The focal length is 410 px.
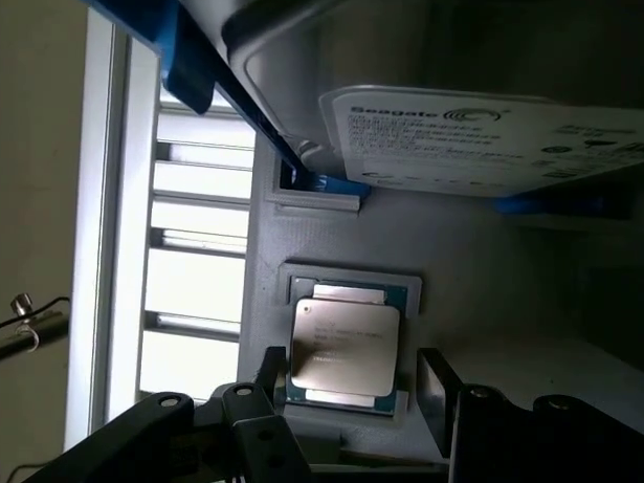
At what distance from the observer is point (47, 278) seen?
1107 millimetres

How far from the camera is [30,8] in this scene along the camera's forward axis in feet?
3.513

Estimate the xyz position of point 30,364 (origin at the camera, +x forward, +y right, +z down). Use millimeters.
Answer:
(1109, -799, 337)

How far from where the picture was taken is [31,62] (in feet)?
3.540

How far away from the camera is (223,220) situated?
0.187 metres

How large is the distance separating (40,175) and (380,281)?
1226 mm

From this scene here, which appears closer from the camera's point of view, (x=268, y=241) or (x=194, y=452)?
(x=194, y=452)

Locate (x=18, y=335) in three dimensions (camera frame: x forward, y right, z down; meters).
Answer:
(0.373, -0.280, 0.087)

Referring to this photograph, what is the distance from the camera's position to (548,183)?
115 mm

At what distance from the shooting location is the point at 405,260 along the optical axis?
175mm

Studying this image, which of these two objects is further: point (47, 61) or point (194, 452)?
point (47, 61)

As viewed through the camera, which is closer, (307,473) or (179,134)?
(307,473)

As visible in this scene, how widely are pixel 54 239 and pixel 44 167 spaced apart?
7.68 inches

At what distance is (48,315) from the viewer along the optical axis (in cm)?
40.7

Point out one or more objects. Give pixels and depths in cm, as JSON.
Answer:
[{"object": "cpu", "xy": [345, 346], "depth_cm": 16.5}]

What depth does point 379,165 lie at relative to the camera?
10.7 cm

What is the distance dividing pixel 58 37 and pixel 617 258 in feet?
4.352
